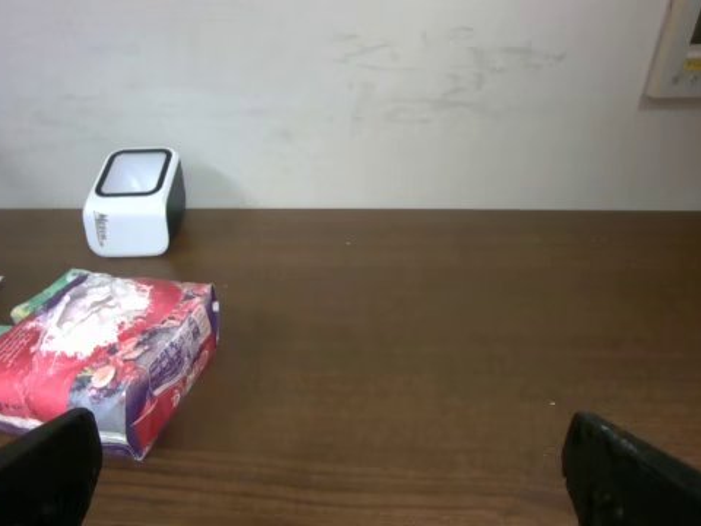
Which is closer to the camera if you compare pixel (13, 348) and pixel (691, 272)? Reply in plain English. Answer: Between pixel (13, 348) and pixel (691, 272), the lens is nearest to pixel (13, 348).
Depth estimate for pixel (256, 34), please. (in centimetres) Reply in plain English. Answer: In this image, the depth of pixel (256, 34) is roughly 53.1 cm.
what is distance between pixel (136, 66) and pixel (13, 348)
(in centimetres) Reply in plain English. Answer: The 3D distance between pixel (136, 66) and pixel (13, 348) comes to 39.0 cm.
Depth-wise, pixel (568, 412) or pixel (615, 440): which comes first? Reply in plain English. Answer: Between pixel (568, 412) and pixel (615, 440), the one more in the foreground is pixel (615, 440).
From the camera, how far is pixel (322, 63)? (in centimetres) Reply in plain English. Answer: Pixel (322, 63) appears at a camera distance of 54.6 cm.
